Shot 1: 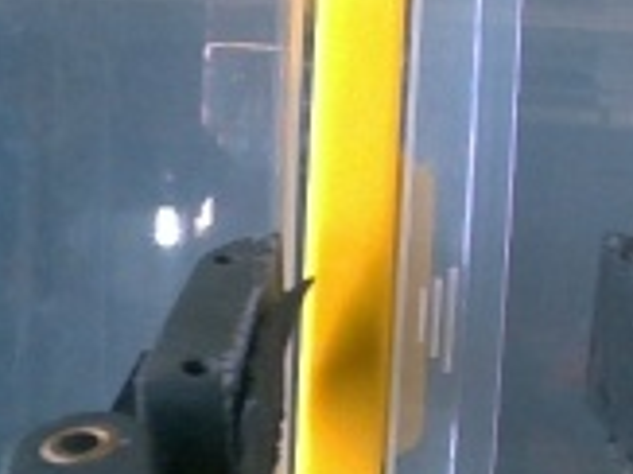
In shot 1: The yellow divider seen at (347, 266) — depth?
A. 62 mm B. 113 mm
B. 113 mm
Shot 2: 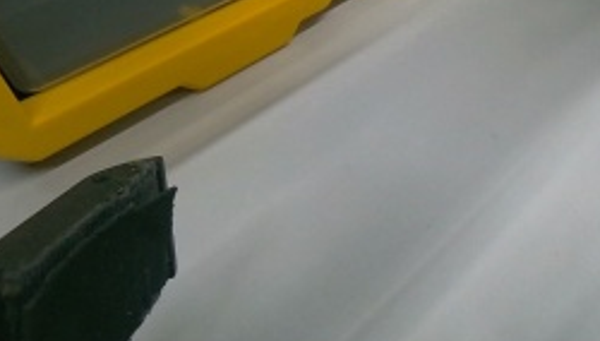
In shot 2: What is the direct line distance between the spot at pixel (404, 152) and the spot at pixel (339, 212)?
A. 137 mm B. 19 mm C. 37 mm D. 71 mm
C. 37 mm
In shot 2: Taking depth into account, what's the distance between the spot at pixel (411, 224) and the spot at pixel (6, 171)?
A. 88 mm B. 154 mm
B. 154 mm
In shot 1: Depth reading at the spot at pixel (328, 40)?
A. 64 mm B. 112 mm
B. 112 mm
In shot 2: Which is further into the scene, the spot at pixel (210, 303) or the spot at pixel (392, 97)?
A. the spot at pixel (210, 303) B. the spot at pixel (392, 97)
B. the spot at pixel (392, 97)
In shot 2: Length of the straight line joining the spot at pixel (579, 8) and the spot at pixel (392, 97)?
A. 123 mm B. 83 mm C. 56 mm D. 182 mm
A. 123 mm
